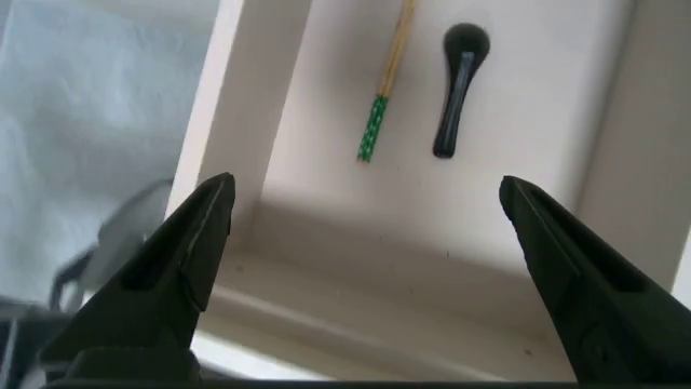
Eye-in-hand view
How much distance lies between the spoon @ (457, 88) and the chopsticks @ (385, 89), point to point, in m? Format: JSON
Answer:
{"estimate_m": 0.08}
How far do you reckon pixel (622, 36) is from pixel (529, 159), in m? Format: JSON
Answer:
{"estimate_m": 0.14}
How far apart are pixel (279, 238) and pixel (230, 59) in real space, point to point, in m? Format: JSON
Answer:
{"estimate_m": 0.21}
